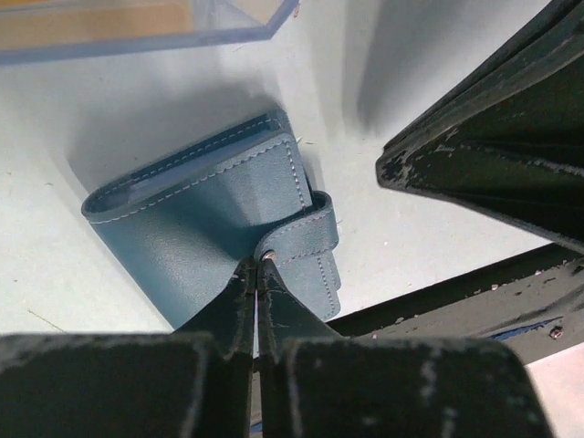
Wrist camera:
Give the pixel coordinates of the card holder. <211, 220>
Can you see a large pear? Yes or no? no
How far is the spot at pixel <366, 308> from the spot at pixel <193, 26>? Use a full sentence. Measured in 3D, the distance from the spot at pixel <366, 308> to the spot at pixel <193, 26> is 17.1 centimetres.
